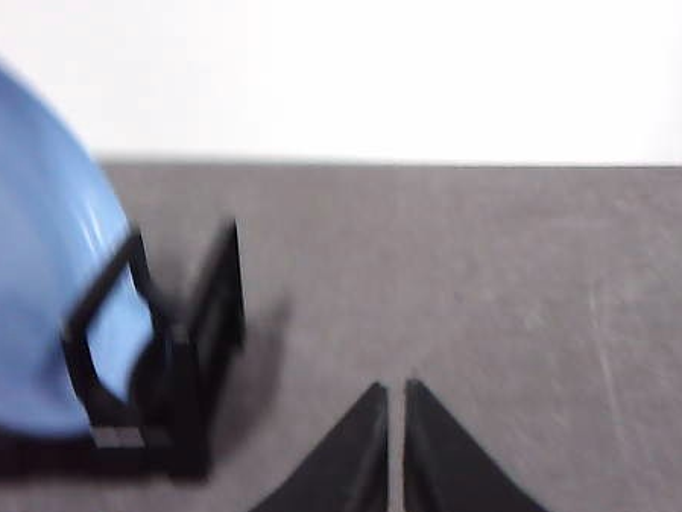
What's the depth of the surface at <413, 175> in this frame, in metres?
The surface at <413, 175> sits about 0.698 metres away.

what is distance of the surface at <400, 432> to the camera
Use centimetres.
That's 34.6 centimetres.

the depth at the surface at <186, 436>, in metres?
The surface at <186, 436> sits about 0.314 metres away.

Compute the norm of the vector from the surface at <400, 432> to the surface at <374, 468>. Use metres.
Around 0.258 metres, point to point.

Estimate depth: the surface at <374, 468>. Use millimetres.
Roughly 97 millimetres.

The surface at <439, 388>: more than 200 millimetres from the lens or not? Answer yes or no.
Yes.

